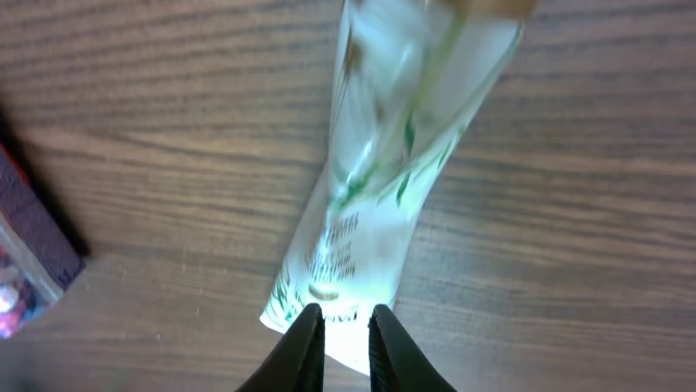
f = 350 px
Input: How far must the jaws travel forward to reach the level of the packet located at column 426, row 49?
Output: 5 centimeters
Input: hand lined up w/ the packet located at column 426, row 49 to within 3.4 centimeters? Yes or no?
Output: no
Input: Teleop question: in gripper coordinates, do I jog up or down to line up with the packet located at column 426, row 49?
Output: up
